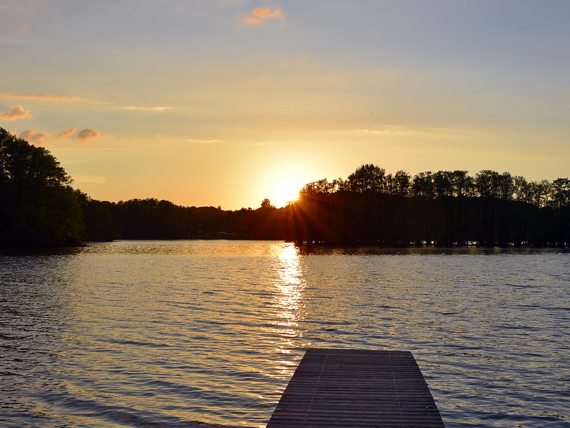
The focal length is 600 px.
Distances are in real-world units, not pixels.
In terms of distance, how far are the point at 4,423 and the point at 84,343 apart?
11232 mm

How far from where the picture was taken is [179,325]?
31053 mm

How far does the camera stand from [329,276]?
6712 centimetres

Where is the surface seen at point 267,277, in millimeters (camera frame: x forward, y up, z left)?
(66245, -7076, 1803)

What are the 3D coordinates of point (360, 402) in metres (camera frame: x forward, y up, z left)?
(12.56, -4.07, -1.62)

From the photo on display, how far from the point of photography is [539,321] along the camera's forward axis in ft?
101

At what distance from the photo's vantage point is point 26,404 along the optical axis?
16623 mm

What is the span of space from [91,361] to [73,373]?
1906 mm

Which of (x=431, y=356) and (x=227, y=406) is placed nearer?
(x=227, y=406)

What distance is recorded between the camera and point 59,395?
1742 cm

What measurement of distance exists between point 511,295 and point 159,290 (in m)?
28.3

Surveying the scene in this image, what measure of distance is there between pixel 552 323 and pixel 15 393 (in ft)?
81.5

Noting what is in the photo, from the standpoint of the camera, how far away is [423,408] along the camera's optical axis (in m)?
12.0

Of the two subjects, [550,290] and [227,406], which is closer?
[227,406]

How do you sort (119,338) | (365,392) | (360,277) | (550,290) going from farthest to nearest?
(360,277) → (550,290) → (119,338) → (365,392)

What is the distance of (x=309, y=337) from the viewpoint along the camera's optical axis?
2710 cm

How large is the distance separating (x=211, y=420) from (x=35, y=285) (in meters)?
41.5

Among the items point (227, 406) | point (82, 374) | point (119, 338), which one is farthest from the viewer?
point (119, 338)

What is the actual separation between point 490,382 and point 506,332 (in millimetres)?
10735

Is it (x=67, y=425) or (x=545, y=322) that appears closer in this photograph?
(x=67, y=425)

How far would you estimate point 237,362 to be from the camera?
21.7m

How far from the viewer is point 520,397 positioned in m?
15.8

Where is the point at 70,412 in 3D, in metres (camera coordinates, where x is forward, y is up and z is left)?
(15.71, -5.02, 5.31)
